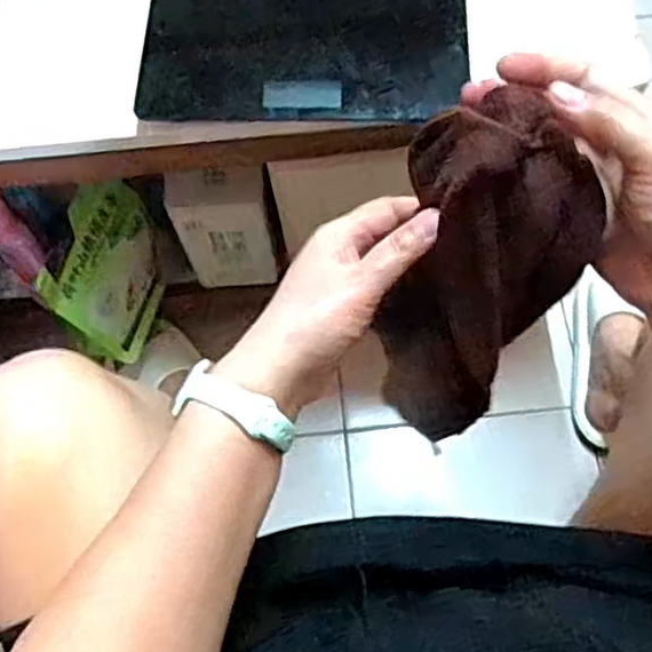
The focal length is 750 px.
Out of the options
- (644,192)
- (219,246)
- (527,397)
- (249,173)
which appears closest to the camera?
(644,192)

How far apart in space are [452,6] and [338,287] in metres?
0.315

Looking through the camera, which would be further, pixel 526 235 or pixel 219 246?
pixel 219 246

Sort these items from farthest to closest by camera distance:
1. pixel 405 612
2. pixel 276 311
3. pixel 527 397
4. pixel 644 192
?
pixel 527 397
pixel 405 612
pixel 276 311
pixel 644 192

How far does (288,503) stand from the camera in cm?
89.0

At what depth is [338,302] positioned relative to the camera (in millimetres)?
395

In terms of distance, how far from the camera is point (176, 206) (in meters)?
0.746

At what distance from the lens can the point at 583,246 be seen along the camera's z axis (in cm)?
37.4

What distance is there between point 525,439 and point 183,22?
0.638 meters

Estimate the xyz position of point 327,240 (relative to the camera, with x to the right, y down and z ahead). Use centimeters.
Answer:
(0.1, -4.8, 42.1)

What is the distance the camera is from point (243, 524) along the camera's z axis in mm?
385

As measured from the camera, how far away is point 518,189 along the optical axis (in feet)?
1.176

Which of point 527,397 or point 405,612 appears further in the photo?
point 527,397

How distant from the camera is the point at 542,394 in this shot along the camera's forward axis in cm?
95.4

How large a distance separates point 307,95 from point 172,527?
1.170 feet

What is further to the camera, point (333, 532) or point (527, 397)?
point (527, 397)

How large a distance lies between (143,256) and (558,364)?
52.7cm

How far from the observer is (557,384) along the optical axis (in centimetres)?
94.9

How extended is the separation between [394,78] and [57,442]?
0.355 metres

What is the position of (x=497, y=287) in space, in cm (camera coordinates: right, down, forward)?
(8.8, -2.0, 38.5)

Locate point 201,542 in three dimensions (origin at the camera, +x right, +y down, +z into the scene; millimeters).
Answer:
(-59, 103, 364)

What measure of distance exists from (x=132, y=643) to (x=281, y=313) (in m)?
0.169

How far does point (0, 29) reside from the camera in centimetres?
64.3
